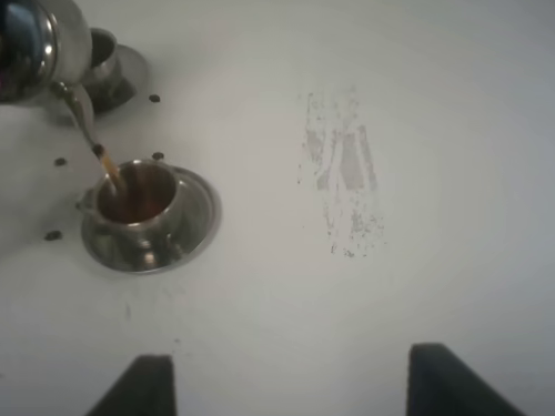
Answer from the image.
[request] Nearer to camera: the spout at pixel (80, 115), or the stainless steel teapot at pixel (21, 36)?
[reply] the stainless steel teapot
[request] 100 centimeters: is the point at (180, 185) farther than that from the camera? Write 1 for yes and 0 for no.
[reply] 0
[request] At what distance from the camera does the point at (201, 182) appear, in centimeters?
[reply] 48.9 centimeters
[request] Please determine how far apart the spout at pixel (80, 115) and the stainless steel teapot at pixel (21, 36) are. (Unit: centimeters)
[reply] 6.8 centimeters
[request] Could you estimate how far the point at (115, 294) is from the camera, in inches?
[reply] 17.1 inches
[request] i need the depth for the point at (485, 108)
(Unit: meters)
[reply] 0.509 meters
